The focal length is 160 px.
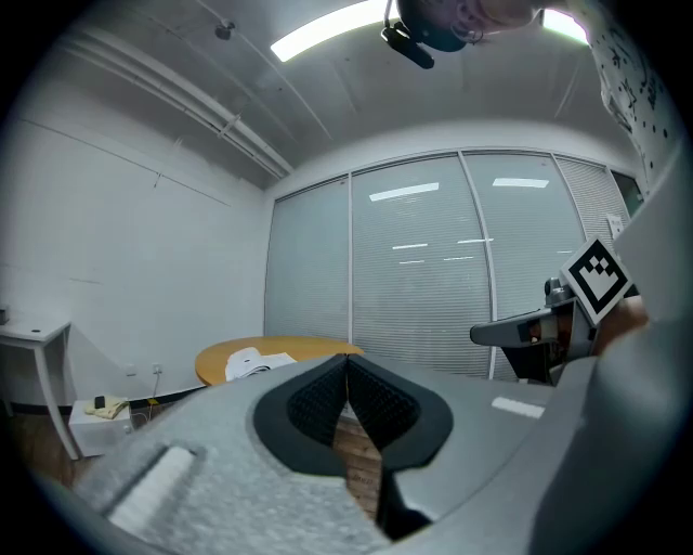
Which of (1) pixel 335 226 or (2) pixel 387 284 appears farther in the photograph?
(1) pixel 335 226

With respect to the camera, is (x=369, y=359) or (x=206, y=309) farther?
(x=206, y=309)

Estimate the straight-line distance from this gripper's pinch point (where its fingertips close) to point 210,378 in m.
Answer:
0.755

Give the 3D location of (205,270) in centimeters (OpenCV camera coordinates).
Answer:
(-150.7, -6.3, 144.6)

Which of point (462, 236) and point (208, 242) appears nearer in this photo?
point (462, 236)

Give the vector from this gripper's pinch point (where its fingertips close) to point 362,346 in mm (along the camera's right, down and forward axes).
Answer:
(135, 538, 1202)

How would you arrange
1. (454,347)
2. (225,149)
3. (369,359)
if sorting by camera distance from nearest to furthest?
(369,359), (454,347), (225,149)

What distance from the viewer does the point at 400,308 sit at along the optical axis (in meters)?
1.250

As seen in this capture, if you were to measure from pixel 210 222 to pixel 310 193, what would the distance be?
1.240 metres

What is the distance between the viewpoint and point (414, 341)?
115.9cm

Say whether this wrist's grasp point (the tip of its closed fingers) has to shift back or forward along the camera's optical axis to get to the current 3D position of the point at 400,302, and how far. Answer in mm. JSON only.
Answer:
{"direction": "forward", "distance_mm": 1147}

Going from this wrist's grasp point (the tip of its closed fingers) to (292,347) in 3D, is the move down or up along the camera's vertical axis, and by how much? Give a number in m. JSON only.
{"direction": "down", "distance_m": 0.454}

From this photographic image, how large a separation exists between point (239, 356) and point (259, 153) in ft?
7.459

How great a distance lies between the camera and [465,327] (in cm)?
102.9

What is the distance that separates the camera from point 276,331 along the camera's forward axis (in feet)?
5.622

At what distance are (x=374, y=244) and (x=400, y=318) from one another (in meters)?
0.669

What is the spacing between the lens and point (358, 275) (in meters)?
1.435

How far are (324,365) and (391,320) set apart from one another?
1.263m

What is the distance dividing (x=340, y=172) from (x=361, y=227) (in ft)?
2.589

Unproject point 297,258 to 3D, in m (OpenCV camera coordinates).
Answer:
(-0.532, -0.197, 1.764)

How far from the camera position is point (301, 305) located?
163.4cm

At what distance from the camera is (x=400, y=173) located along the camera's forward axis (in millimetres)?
1443

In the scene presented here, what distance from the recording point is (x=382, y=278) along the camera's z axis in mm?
1348

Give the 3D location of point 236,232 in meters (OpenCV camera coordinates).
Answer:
(-1.391, -0.561, 1.837)

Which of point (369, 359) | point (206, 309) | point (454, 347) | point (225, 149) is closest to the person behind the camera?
point (369, 359)

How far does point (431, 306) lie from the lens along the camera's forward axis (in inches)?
45.59

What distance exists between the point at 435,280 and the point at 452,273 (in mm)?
138
